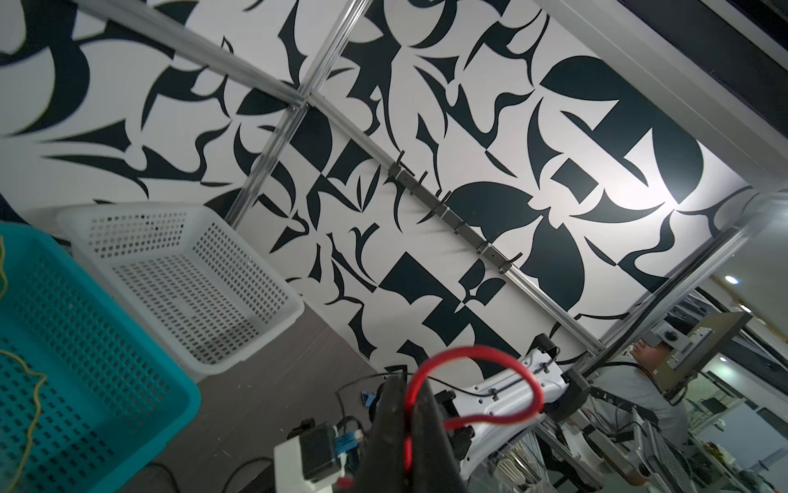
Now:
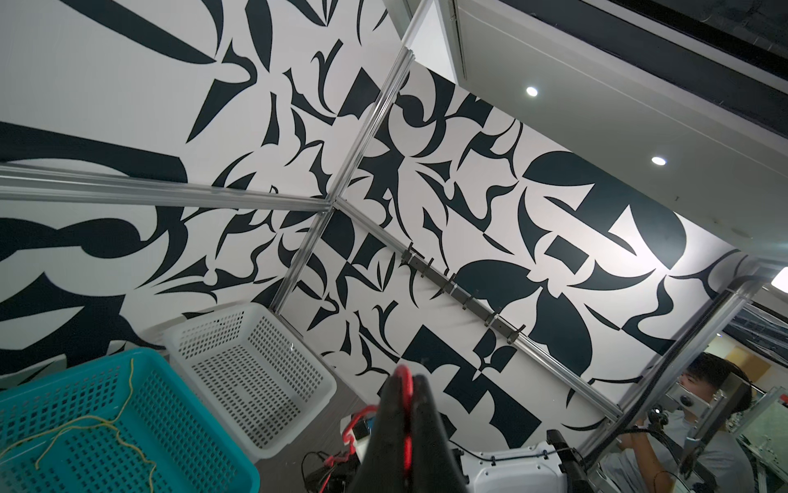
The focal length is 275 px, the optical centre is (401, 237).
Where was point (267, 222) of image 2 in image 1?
[219, 97]
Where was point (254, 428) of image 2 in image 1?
[198, 346]
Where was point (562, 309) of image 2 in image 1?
[560, 241]
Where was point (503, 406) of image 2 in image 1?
[483, 339]
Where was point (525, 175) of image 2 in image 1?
[542, 83]
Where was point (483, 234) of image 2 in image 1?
[485, 152]
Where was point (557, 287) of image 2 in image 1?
[559, 217]
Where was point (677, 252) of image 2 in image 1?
[690, 185]
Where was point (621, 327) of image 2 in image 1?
[617, 262]
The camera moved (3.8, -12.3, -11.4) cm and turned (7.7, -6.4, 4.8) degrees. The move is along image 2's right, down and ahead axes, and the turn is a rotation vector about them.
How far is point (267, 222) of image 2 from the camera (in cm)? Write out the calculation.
Same point in image 1: (219, 97)
Lens distortion: small, but non-square pixels can throw off triangulation
Depth ≈ 76.5 cm
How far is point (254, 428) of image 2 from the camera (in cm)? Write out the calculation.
Same point in image 1: (198, 346)
Lens distortion: small, but non-square pixels can throw off triangulation
Depth ≈ 63.3 cm
